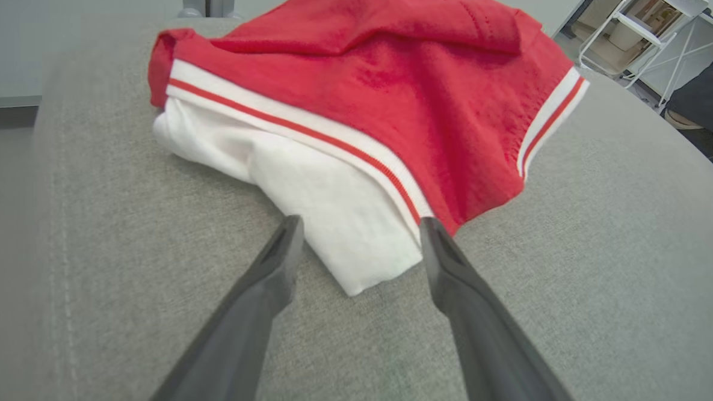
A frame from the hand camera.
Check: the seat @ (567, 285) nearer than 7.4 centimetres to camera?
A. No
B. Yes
A
